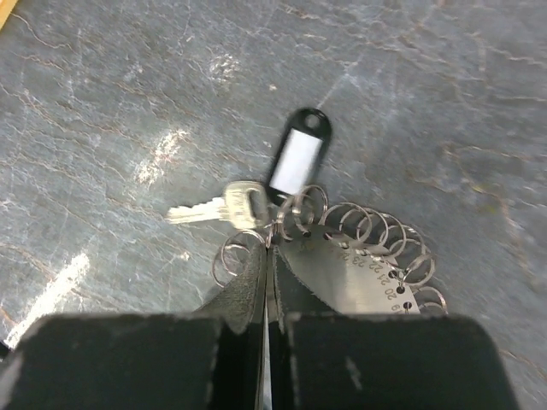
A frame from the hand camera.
point x=112, y=166 distance from lens	0.169 metres
more distant of point x=31, y=113 / point x=468, y=45	point x=31, y=113
point x=468, y=45 → point x=31, y=113 length	0.210 metres
closer to camera (point x=387, y=16 vs point x=25, y=185)	point x=387, y=16
point x=213, y=113 depth value	0.159 metres
point x=479, y=180 → point x=112, y=166 length	0.180 metres
